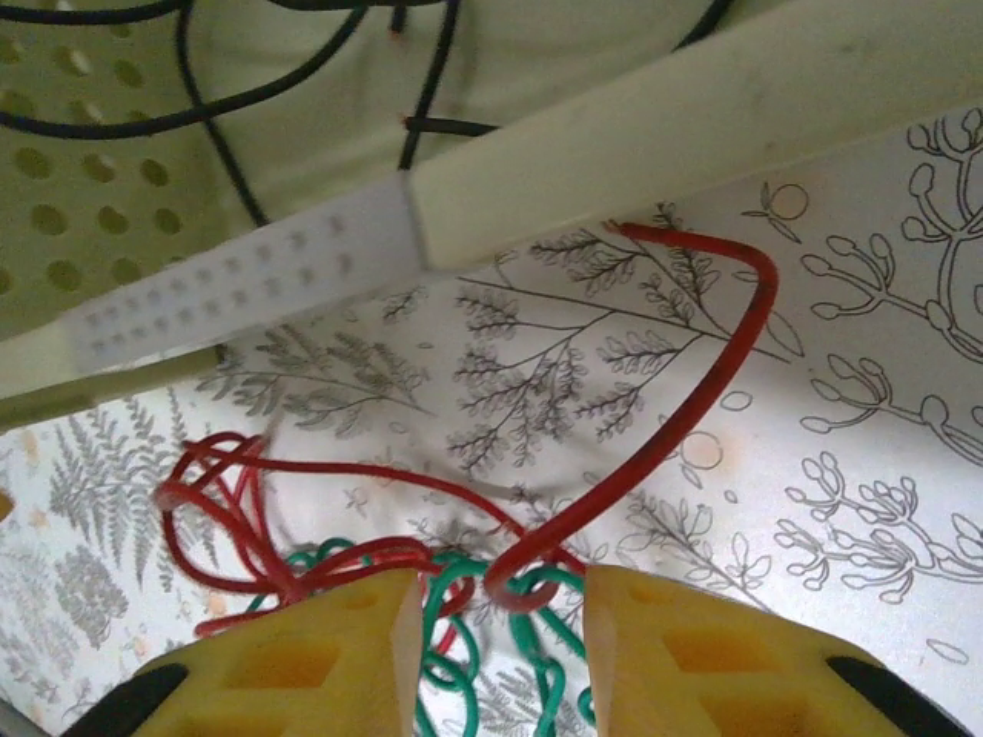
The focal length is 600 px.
Lateral shift needed to align the end effector with the pale green basket located at (691, 131)? Answer in inches.
right: 0.5
gripper cam: up or down to line up with the pale green basket located at (691, 131)?
up
